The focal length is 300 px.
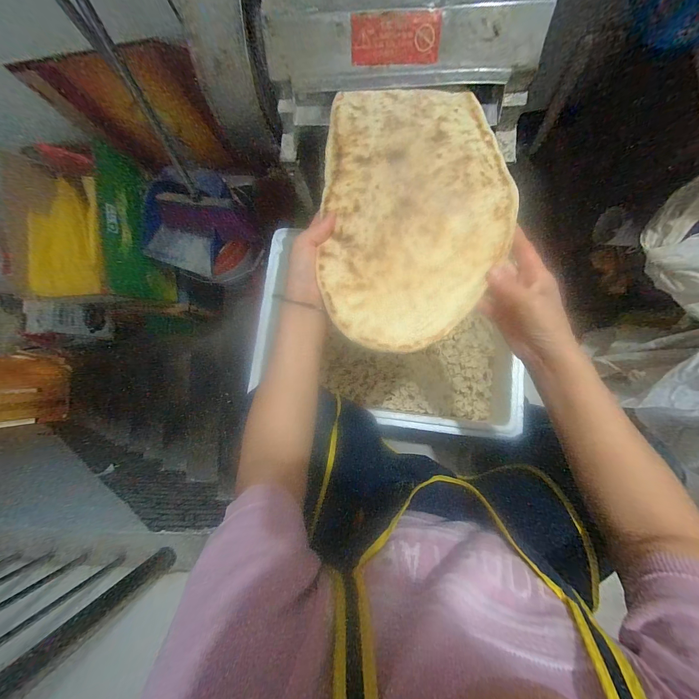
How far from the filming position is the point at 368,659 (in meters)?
0.18

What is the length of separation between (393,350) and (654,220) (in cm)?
57.9

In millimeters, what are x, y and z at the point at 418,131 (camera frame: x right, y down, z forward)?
(91, -285, 388)

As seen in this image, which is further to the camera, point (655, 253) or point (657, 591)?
point (655, 253)

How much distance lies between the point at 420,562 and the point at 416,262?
306mm

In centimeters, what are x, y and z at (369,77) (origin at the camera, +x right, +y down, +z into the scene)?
(2.9, -38.2, 41.5)

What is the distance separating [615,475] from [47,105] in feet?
4.30

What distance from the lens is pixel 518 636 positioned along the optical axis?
217 millimetres

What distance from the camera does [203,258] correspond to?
82.1cm

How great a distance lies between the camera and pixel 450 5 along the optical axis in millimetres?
372

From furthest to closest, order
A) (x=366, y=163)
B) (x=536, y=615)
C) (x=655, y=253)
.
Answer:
(x=655, y=253) → (x=366, y=163) → (x=536, y=615)

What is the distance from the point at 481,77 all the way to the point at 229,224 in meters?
0.69

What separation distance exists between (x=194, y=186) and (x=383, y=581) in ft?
2.87

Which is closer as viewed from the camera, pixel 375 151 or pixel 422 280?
pixel 422 280

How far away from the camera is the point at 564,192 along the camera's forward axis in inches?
28.52

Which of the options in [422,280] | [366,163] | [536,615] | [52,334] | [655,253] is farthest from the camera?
[52,334]

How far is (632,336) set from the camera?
0.68 meters

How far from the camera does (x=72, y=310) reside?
134.3 centimetres

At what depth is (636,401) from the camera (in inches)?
22.51

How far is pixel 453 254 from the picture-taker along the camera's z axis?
1.133 feet

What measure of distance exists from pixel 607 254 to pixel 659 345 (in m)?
0.23

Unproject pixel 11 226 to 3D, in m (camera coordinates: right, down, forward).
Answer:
(-0.875, -0.317, 0.765)

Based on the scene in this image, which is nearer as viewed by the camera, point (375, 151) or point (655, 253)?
point (375, 151)
